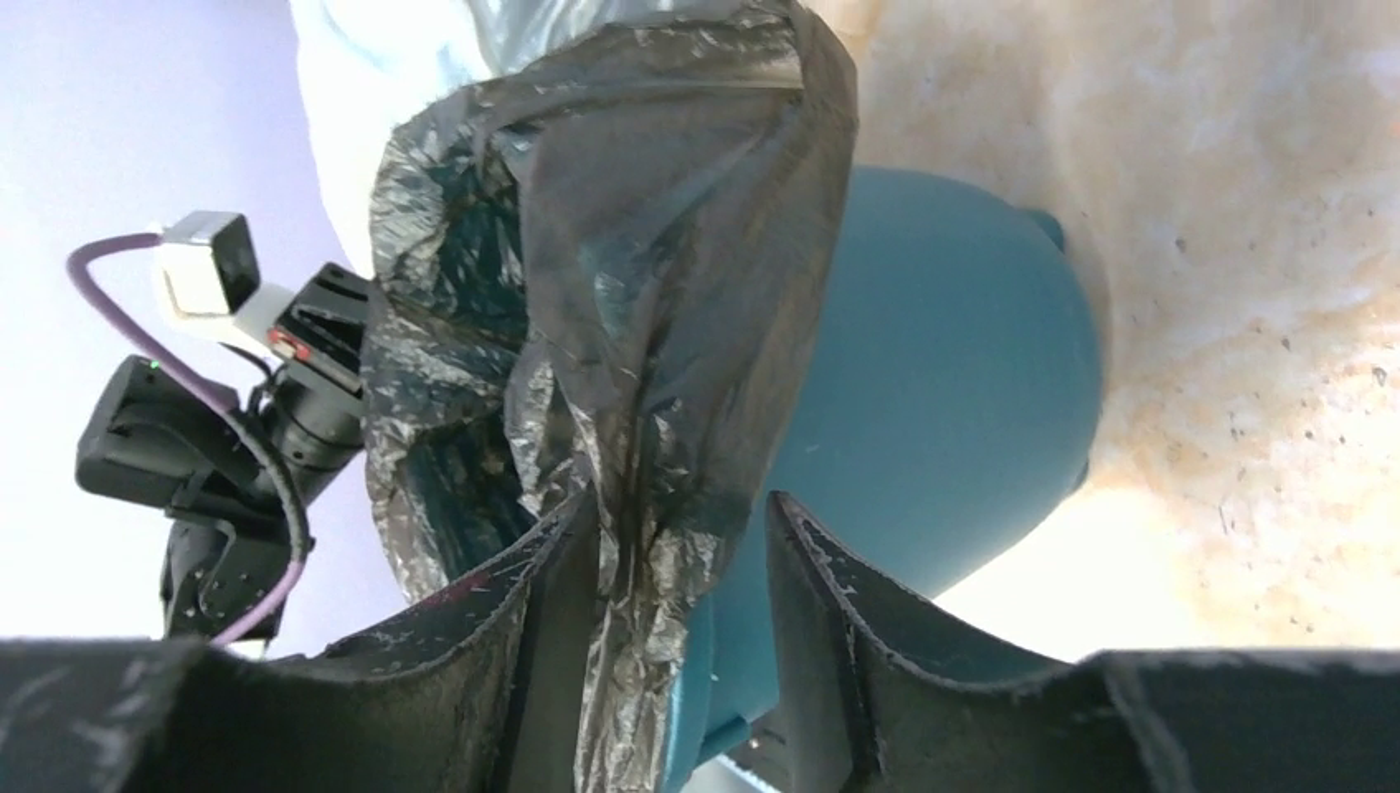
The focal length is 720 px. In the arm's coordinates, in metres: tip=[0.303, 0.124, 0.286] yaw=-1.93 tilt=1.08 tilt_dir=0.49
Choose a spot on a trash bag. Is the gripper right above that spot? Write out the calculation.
Trash bag: at (610, 202)
Going straight down, the gripper lands at: (697, 495)
Gap right in the picture ≈ -0.036 m
Gap up in the picture ≈ 0.060 m
Picture right, in the arm's axes = (cos(yaw), sin(yaw)) = (cos(-1.93), sin(-1.93)) = (-0.352, -0.936)
Picture up, in the arm's axes = (-sin(yaw), cos(yaw)) = (0.936, -0.352)
Move = gap right × picture right + gap up × picture up = -0.036 × (-0.352, -0.936) + 0.060 × (0.936, -0.352) = (0.069, 0.013) m
Goal = tip + move = (0.303, 0.124) + (0.069, 0.013) = (0.372, 0.137) m
Length of the move = √(0.069² + 0.013²) = 0.070 m
Lined up (within 0.02 m)? 0.070 ≥ 0.02, so no
